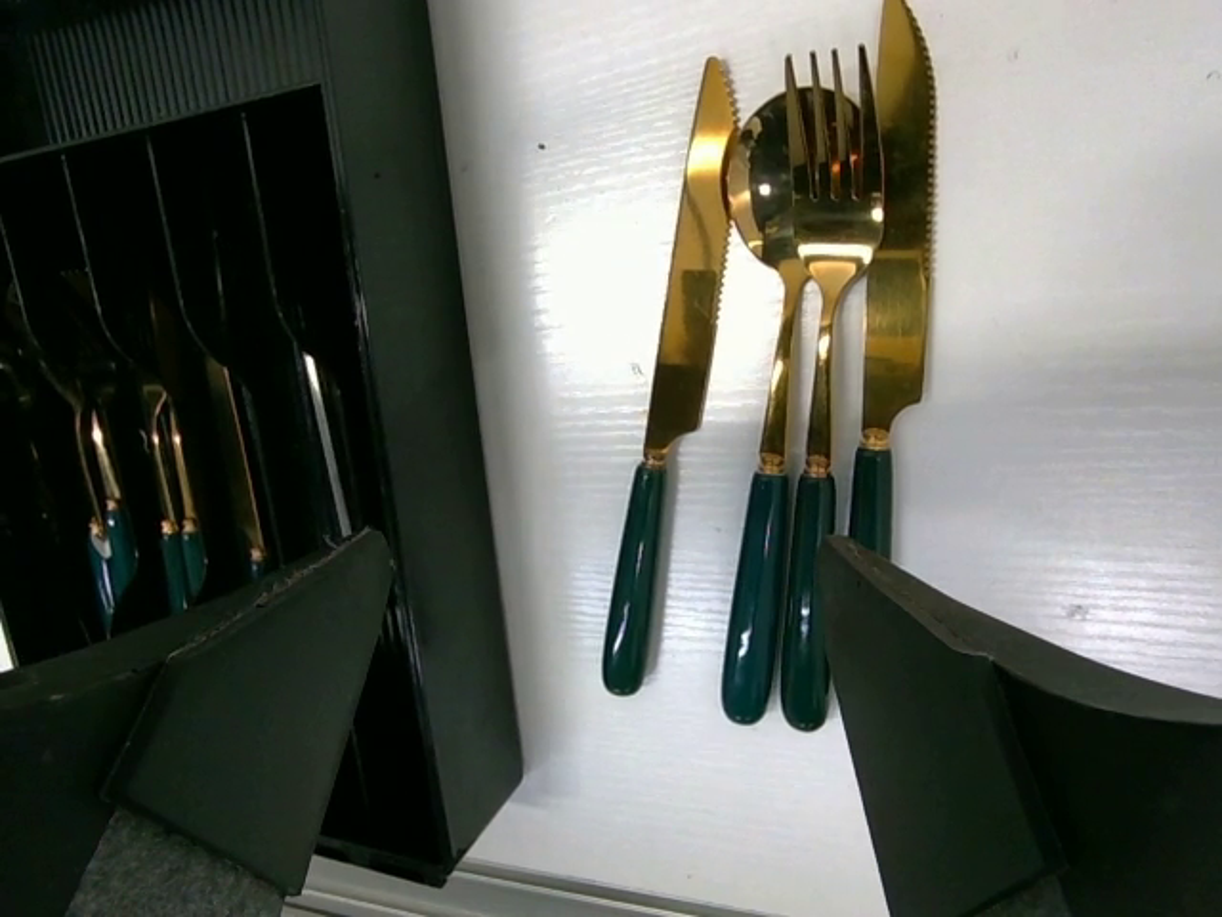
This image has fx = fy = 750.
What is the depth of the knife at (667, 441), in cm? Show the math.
Real size ≈ 18.9 cm
Edge pixels: (624, 693), (729, 85)
Apparent size = sqrt((729 - 624)^2 + (693 - 85)^2) = 617 px
Distance = focal length * real size / apparent size = 750 * 18.9 / 617 = 23.0 cm
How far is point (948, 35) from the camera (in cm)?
18.4
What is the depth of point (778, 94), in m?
0.201
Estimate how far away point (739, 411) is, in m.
0.224
